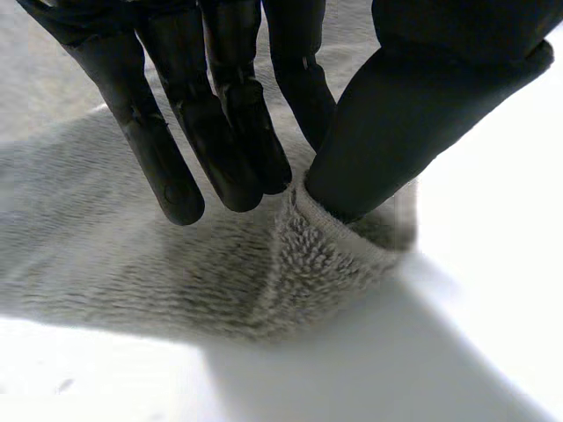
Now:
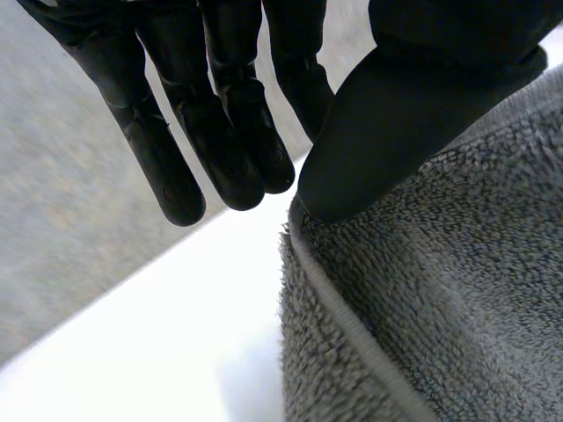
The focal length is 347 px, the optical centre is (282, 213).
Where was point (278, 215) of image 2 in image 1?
hidden
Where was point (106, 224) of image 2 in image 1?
[44, 57]
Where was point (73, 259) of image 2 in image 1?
[9, 90]
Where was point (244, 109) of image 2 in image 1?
moved
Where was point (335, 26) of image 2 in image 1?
out of view
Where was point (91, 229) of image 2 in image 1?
[26, 59]
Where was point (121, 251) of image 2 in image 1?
[62, 91]
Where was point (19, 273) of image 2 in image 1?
out of view
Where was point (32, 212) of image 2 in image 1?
out of view
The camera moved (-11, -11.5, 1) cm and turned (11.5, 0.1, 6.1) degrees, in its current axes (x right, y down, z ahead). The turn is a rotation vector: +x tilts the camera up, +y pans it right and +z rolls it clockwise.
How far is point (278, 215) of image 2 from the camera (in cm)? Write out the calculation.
Same point in image 1: hidden, so can't triangulate
Depth ≈ 53.7 cm
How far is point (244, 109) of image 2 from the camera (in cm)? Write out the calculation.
Same point in image 1: it moved, so can't triangulate
Depth ≈ 13.7 cm
